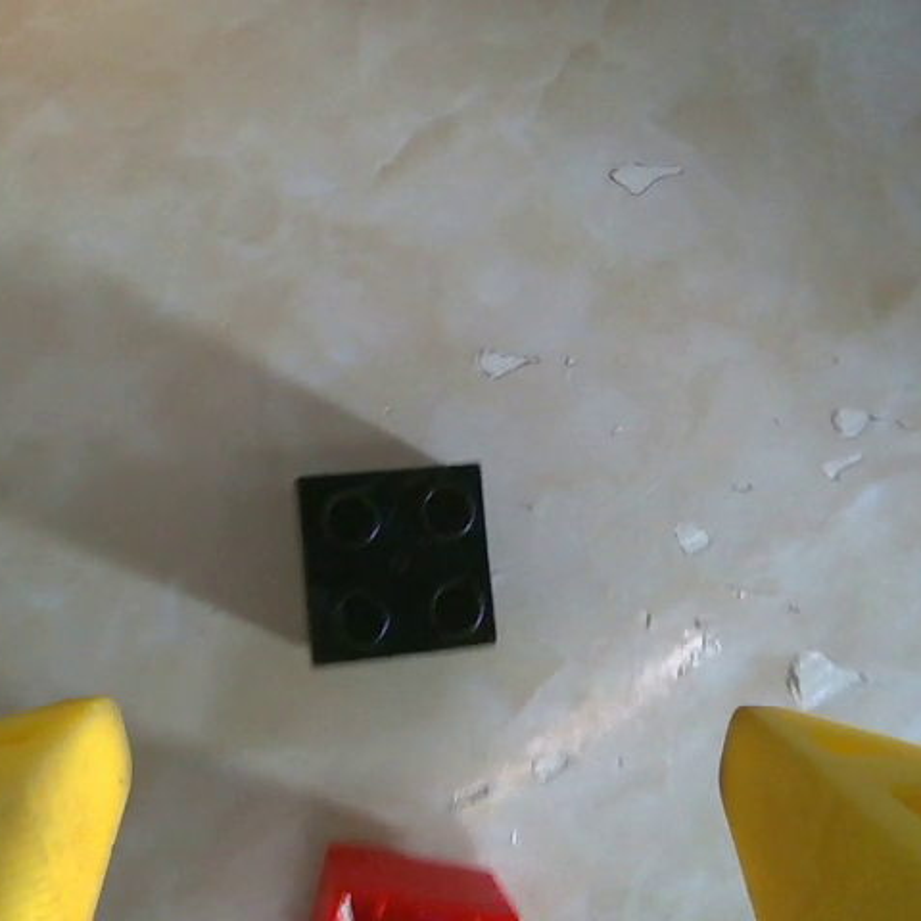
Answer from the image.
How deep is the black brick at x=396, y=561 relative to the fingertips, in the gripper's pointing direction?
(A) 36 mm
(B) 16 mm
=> A
